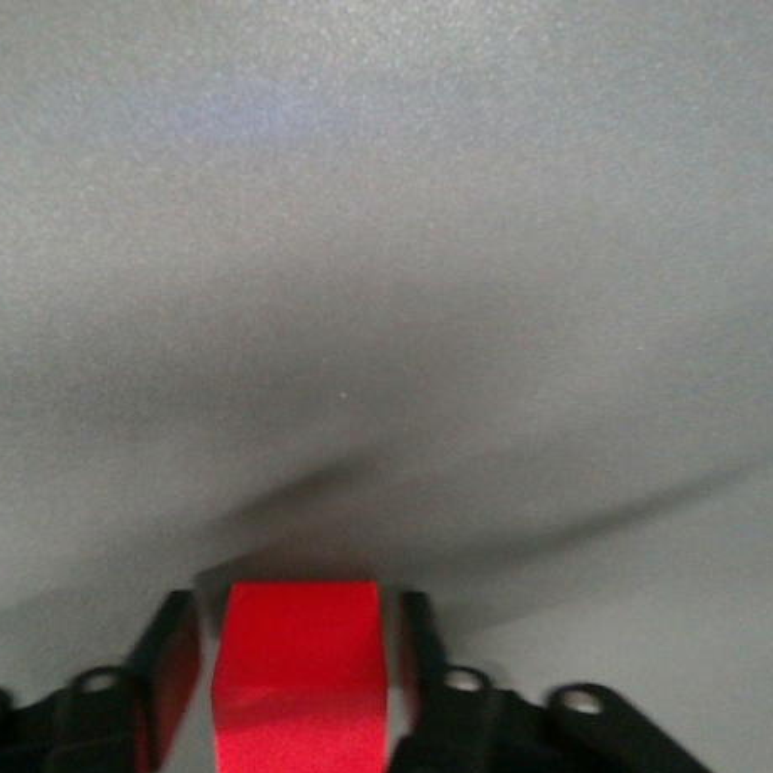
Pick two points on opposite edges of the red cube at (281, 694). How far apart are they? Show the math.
Actual size ≈ 3.3 cm
Edges: (212, 694), (387, 694)
Size in the image = 387 − 212 = 175 px
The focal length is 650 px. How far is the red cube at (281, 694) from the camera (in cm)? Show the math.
Depth = focal length × actual size / size in the image = 650 × 3.3 / 175 = 12.3 cm
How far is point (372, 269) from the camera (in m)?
0.13
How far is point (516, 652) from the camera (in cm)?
16.2
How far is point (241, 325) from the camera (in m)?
0.13
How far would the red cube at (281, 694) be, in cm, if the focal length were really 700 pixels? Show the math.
Depth = focal length × actual size / size in the image = 700 × 3.3 / 175 = 13.2 cm
